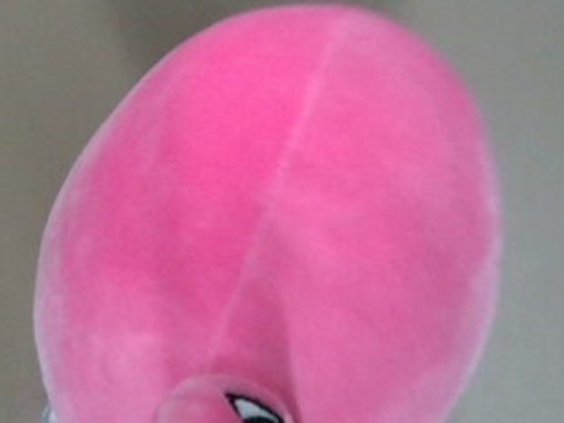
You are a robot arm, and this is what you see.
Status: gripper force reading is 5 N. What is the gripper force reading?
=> 5 N
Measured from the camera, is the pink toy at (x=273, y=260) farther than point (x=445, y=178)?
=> no
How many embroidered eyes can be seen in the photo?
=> There is one embroidered eye in view.
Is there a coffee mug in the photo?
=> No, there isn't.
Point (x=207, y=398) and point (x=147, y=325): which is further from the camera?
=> point (x=147, y=325)
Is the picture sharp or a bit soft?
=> The picture is a bit soft and blurry.
